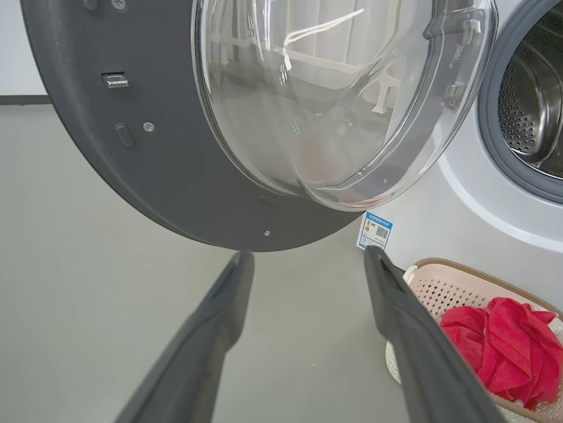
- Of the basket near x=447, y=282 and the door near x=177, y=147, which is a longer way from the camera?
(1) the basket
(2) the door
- (1) the basket
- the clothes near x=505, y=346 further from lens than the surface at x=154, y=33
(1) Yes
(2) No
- (1) Yes
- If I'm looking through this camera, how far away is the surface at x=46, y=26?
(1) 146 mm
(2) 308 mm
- (1) 146 mm
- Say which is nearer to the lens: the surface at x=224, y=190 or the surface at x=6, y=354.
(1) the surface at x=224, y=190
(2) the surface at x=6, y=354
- (1) the surface at x=224, y=190
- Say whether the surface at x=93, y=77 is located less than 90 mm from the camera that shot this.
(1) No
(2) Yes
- (1) No
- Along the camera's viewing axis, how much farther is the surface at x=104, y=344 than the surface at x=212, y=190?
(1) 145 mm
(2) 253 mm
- (2) 253 mm
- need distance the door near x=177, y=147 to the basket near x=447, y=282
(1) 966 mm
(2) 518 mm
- (2) 518 mm
